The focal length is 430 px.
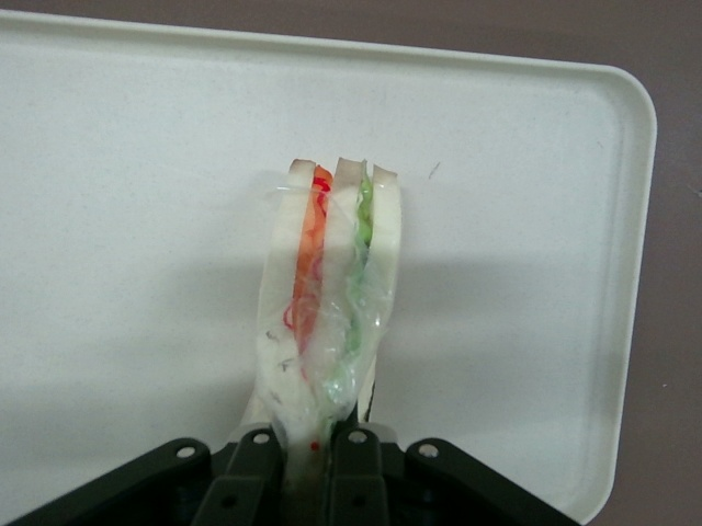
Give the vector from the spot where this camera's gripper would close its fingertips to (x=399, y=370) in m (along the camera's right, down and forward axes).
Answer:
(0.037, 0.003, 0.068)

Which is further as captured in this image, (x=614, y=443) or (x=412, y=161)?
(x=614, y=443)

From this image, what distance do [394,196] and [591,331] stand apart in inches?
6.46

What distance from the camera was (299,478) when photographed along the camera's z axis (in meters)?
0.117

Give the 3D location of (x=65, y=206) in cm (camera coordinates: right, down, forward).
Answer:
(-13.5, -2.9, 19.8)

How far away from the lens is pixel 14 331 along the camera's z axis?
20.2 cm

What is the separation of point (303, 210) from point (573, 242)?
16.4 centimetres

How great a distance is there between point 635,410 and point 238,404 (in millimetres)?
236

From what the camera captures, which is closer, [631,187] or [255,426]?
[255,426]

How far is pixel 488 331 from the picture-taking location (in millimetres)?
237

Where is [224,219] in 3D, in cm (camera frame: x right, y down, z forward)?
(-6.4, -2.4, 20.9)

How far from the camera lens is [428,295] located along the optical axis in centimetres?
22.9

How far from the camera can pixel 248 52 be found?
20.1 cm

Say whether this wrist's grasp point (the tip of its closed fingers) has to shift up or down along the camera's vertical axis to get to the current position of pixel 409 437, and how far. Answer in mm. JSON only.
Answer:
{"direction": "down", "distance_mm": 43}

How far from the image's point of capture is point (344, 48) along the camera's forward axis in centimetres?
20.3

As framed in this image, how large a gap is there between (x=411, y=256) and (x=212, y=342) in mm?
112

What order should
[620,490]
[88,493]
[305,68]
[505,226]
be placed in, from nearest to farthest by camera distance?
[88,493]
[305,68]
[505,226]
[620,490]

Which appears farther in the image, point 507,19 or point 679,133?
point 679,133

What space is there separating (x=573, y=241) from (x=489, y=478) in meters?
0.177

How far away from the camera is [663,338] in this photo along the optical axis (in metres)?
0.255

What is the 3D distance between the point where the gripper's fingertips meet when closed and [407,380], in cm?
8.2

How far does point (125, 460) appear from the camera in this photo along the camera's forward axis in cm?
21.7

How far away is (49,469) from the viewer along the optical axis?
0.212 m

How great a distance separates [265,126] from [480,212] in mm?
119

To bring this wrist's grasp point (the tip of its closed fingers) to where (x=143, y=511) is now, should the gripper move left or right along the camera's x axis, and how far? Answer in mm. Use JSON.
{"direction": "left", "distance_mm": 35}

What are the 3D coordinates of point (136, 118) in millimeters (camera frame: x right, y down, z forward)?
(-102, -70, 198)

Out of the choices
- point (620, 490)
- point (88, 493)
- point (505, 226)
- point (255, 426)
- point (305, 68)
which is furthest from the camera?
point (620, 490)
